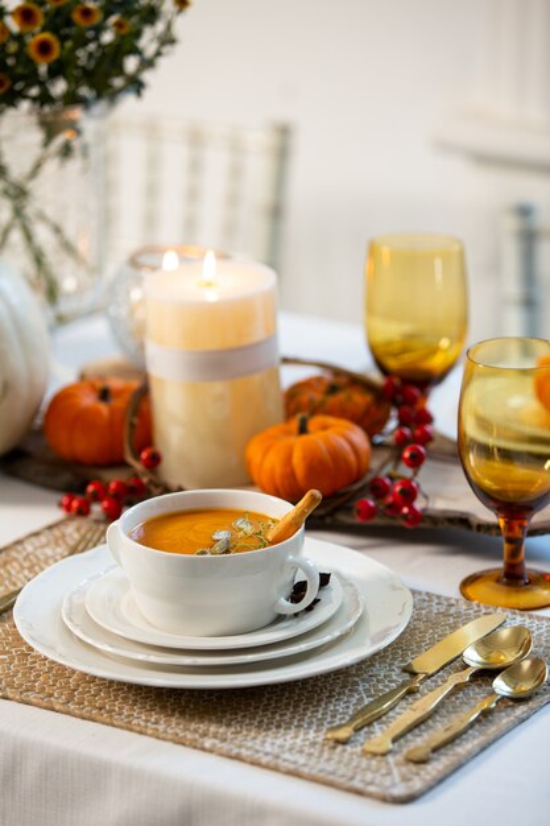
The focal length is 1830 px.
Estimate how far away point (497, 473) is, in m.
1.295
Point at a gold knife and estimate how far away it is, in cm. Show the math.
Location: (418, 673)
Endpoints: (327, 739), (504, 614)
Size in pixels = sqrt((504 - 327)**2 + (739 - 614)**2) = 217 px
Physical size ~ 14.4 cm
Depth = focal length * physical size / size in pixels = 1830 * 14.4 / 217 = 121.4 cm
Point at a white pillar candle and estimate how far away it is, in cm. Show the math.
Location: (211, 367)
Endpoints: (206, 486), (211, 254)
Size in pixels = sqrt((211 - 206)**2 + (486 - 254)**2) = 232 px
Physical size ~ 19.7 cm
Depth = focal length * physical size / size in pixels = 1830 * 19.7 / 232 = 155.4 cm
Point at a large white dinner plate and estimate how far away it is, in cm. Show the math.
Location: (282, 670)
Endpoints: (21, 631), (405, 623)
Size in pixels = sqrt((405 - 21)**2 + (631 - 623)**2) = 384 px
Physical size ~ 25.7 cm
Depth = focal length * physical size / size in pixels = 1830 * 25.7 / 384 = 122.5 cm
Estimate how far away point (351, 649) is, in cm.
118.7
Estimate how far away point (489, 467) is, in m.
1.296
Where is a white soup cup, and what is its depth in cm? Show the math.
Location: (213, 577)
Endpoints: (115, 558), (318, 585)
Size in pixels = sqrt((318 - 115)**2 + (585 - 558)**2) = 205 px
Physical size ~ 13.3 cm
Depth = focal length * physical size / size in pixels = 1830 * 13.3 / 205 = 118.7 cm
